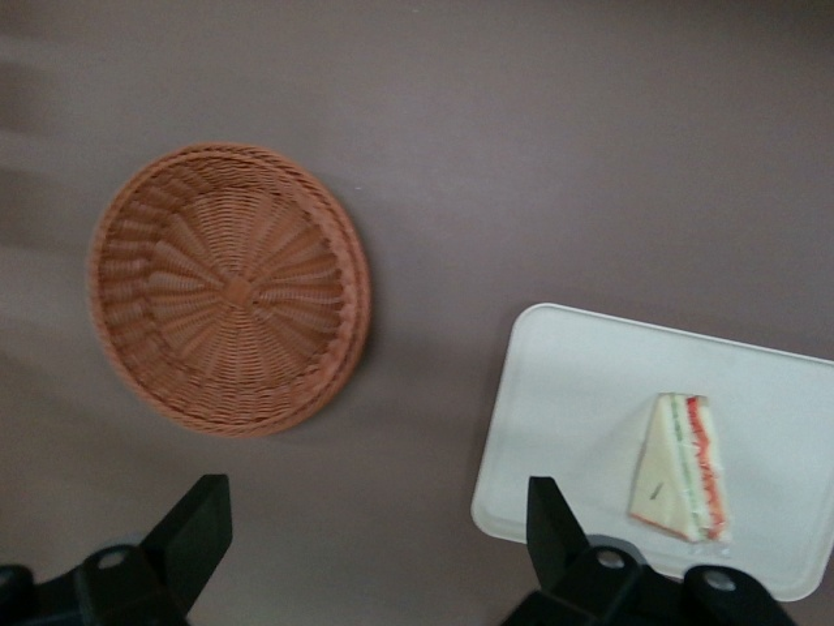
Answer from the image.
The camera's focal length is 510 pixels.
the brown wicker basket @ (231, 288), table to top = 0.06m
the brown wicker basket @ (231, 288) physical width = 0.29m
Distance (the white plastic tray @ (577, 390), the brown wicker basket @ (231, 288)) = 0.38m
